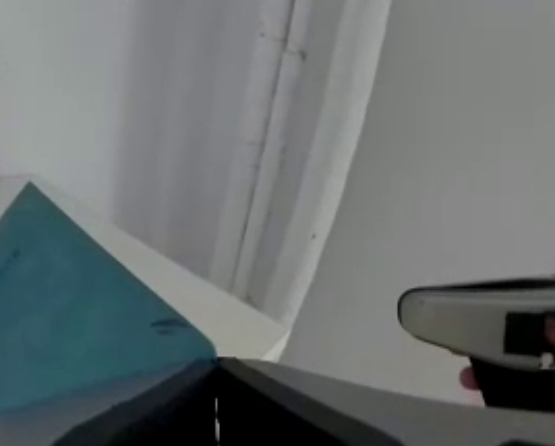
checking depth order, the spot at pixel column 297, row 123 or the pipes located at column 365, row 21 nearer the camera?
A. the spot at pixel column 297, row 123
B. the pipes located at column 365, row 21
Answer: B. the pipes located at column 365, row 21
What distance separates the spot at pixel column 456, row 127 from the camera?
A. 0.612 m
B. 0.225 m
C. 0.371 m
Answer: A. 0.612 m
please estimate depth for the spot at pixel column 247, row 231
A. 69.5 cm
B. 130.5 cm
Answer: A. 69.5 cm
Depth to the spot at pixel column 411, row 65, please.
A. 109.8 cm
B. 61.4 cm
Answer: B. 61.4 cm
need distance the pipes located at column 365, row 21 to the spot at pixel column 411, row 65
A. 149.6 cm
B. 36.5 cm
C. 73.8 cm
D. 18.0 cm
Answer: D. 18.0 cm
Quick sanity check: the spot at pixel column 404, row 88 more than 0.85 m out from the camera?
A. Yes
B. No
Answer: B. No
